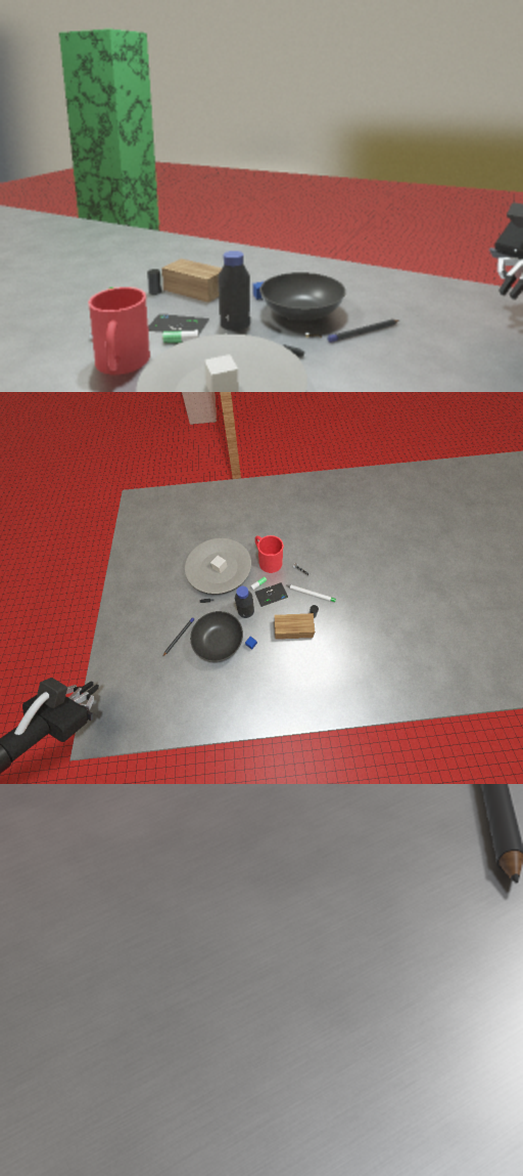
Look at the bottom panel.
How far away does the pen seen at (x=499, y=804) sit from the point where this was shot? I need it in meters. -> That's 0.235 m.
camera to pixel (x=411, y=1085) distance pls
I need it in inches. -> Maybe 6.7 in.
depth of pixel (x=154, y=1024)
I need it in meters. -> Somewhere near 0.187 m.
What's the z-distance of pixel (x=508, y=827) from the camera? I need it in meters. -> 0.225 m from the camera.
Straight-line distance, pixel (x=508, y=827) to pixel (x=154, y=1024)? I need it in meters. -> About 0.142 m, straight-line.
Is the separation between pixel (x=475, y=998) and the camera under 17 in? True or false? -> true
